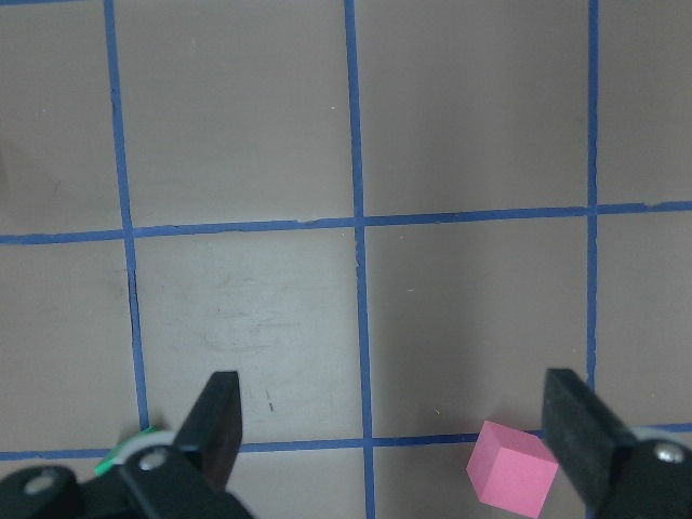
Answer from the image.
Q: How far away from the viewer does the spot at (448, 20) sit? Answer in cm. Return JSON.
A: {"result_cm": 49.7}
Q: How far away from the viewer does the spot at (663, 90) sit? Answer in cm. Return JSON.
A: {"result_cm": 50.3}
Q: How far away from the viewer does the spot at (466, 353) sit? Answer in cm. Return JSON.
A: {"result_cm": 53.0}
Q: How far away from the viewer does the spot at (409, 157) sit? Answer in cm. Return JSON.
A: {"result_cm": 51.0}
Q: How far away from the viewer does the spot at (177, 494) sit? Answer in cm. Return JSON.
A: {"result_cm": 8.6}
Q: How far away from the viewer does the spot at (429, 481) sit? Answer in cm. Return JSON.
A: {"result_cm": 54.4}
